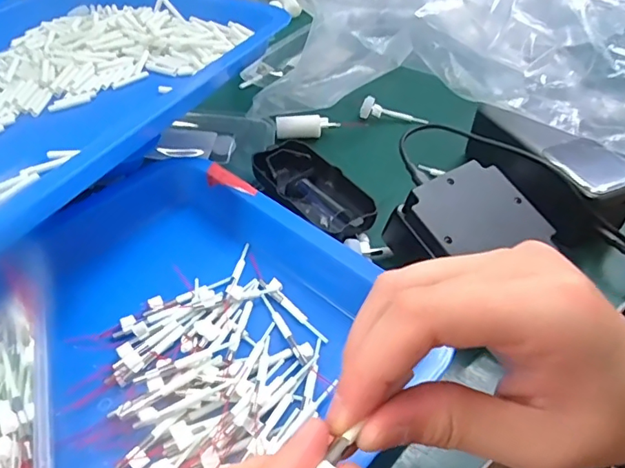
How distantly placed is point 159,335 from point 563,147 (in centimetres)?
31.9

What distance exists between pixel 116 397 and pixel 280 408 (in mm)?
95

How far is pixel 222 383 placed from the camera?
279 millimetres

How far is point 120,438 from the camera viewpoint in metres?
0.268

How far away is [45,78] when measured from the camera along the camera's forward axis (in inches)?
15.04

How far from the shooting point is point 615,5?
1.264ft

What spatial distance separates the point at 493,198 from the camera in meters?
0.331

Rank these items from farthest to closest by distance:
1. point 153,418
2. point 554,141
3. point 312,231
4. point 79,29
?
point 79,29 → point 554,141 → point 312,231 → point 153,418

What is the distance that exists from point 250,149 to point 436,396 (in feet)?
1.120

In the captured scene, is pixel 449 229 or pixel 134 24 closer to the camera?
pixel 449 229

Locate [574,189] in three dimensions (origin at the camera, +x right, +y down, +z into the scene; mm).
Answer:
(185, -31, 369)

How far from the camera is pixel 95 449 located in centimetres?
26.3

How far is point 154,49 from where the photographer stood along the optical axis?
1.369ft

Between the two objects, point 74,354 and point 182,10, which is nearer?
point 74,354

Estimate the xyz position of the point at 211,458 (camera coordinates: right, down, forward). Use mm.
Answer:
(-51, 114, 255)

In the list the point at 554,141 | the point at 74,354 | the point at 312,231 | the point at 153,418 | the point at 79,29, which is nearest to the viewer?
the point at 153,418

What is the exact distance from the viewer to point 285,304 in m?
0.332

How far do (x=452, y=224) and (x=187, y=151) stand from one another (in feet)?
0.792

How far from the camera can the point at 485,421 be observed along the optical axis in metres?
0.149

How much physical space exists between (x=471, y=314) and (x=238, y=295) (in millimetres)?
204

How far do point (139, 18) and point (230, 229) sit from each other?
0.218 meters

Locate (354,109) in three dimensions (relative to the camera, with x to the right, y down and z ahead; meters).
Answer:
(0.041, -0.121, 0.497)

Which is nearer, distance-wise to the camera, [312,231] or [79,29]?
[312,231]
